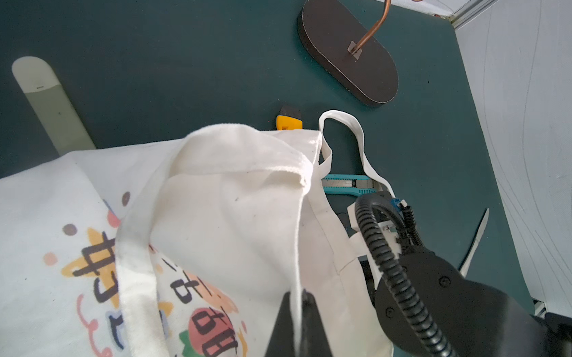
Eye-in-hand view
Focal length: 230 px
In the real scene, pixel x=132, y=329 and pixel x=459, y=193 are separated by 57.7 centimeters, point to point.
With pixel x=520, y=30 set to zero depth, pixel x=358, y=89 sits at -11.8 centimeters.
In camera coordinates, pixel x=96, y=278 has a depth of 17.8 centimeters.
